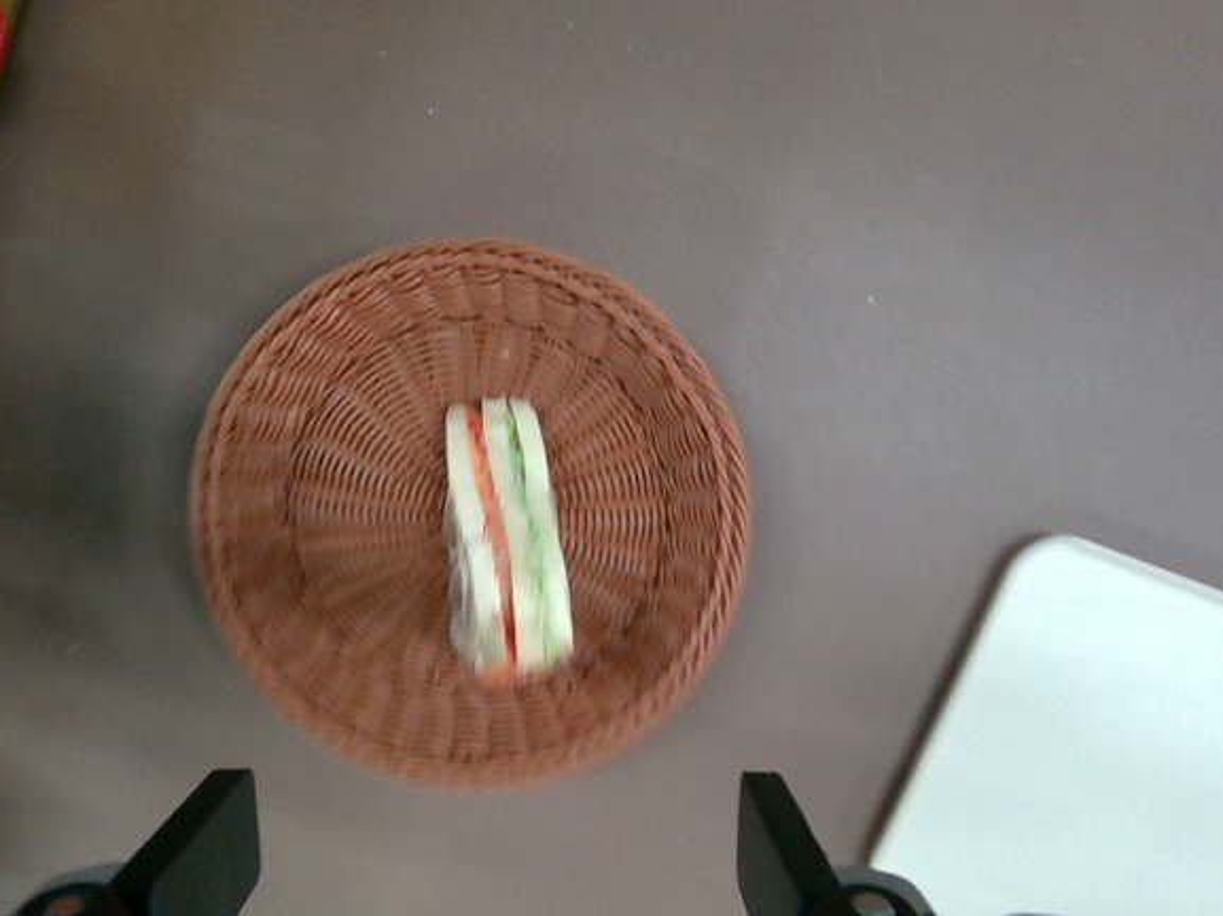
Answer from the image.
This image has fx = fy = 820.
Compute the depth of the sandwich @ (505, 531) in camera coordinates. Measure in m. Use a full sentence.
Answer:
The camera is separated from the sandwich @ (505, 531) by 0.40 metres.
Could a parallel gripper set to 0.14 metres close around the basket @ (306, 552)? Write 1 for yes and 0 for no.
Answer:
0
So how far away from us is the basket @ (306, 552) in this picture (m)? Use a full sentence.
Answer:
The basket @ (306, 552) appears at a camera distance of 0.48 metres.
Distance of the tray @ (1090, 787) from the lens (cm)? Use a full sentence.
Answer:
From the viewpoint of this photo, the tray @ (1090, 787) is 52 centimetres away.
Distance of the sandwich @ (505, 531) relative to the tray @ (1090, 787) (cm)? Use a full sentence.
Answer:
The distance separating the tray @ (1090, 787) and the sandwich @ (505, 531) is roughly 41 centimetres.
